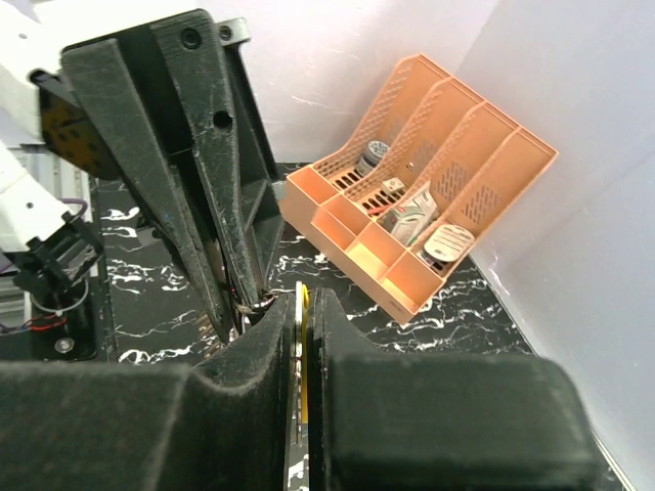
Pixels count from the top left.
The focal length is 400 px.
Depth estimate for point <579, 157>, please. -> About 70.3 centimeters.
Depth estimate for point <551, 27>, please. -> About 71.9 centimeters.
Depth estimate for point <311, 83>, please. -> About 78.1 centimeters.
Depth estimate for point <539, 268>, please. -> About 78.4 centimeters.
